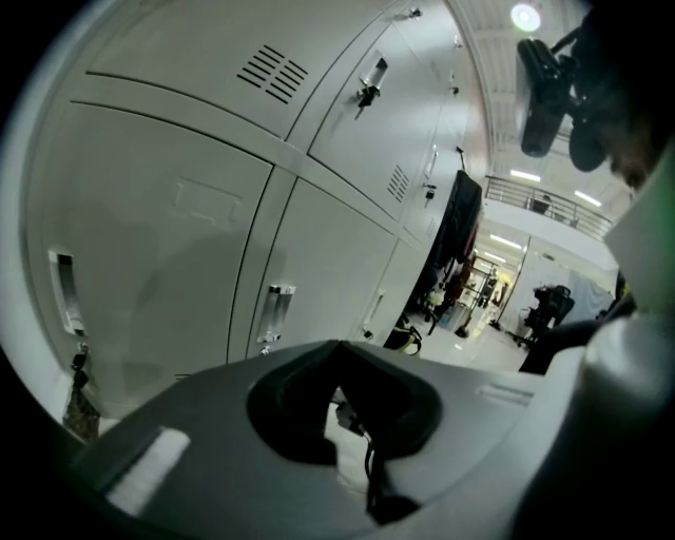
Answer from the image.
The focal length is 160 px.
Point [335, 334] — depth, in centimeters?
Estimated at 36.9 cm.
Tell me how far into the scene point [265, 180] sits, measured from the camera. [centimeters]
Looks like 15.4 cm.
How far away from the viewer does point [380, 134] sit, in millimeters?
Depth: 223 mm.
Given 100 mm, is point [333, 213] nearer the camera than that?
No
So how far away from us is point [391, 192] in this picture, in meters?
The camera is 0.300 m from point [391, 192].
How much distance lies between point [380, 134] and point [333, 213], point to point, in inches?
The distance is about 6.6 in.
